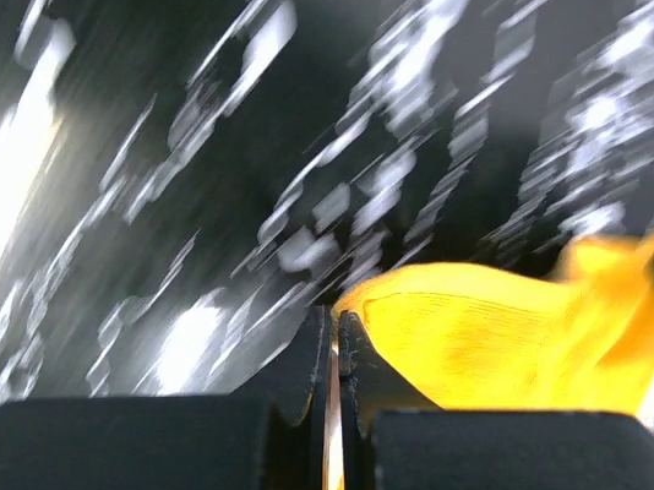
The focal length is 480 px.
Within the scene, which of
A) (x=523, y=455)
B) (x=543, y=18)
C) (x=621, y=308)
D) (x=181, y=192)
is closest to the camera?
(x=523, y=455)

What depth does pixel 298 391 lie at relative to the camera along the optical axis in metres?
0.082

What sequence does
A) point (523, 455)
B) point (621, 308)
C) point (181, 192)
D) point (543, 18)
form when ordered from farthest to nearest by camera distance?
point (621, 308), point (543, 18), point (181, 192), point (523, 455)

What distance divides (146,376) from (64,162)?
8.5 cm

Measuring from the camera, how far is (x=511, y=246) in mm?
223

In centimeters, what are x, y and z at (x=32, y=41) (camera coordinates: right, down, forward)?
(-9.2, -6.4, 15.4)

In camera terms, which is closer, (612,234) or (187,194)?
(187,194)

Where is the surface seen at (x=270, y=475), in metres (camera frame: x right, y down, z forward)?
(-0.005, 0.018, 0.037)

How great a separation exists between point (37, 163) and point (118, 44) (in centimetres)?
4.8

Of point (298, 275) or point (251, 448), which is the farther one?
point (298, 275)

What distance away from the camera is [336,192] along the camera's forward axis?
0.193m

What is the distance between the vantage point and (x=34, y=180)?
163 mm

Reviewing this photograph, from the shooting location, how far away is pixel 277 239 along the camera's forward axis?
19.1cm

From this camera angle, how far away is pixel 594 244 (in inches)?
9.26

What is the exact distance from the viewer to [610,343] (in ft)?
0.744

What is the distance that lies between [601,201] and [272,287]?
0.167 meters

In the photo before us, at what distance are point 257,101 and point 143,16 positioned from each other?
4.5cm

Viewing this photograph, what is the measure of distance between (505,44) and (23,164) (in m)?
0.187

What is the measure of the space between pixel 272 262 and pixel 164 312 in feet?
0.150

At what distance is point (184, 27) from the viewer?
0.165 metres

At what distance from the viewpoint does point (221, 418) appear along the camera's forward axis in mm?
33

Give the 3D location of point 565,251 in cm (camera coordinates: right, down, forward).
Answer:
(11.9, 0.3, 23.3)

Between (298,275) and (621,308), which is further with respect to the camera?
(621,308)
